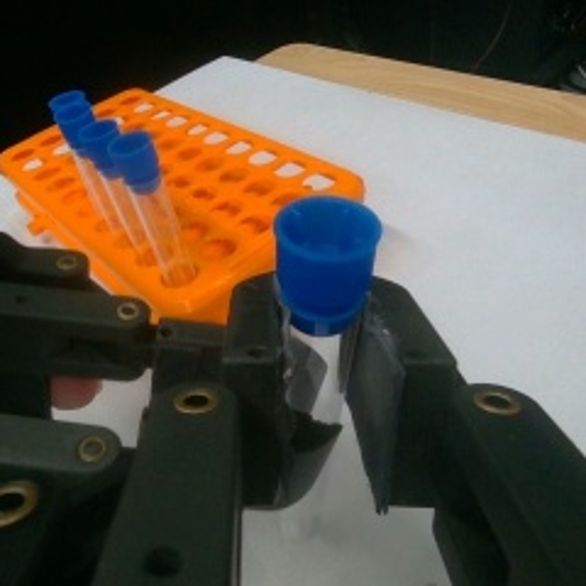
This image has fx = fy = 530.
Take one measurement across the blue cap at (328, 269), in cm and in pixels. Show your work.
Actual size: about 2.0 cm
Edges: (328, 196), (328, 335)
Size in pixels = 335 - 196 = 139 px
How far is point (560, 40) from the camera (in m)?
1.525
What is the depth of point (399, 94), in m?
0.469
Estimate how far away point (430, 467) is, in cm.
7.8
